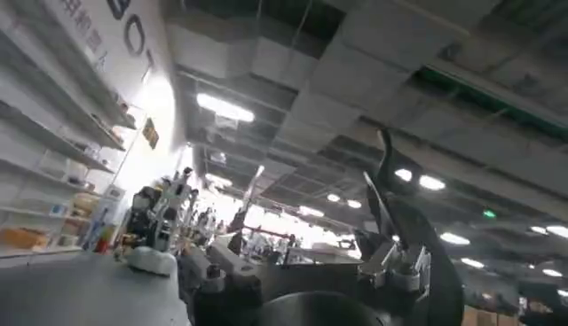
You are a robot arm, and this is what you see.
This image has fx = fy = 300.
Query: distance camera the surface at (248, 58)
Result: 5.533 meters
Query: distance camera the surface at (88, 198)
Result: 4.046 meters
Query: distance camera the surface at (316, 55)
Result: 4.837 meters
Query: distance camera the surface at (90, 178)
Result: 4.048 meters
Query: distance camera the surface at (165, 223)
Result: 4.901 meters
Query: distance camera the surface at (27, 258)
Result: 2.856 meters
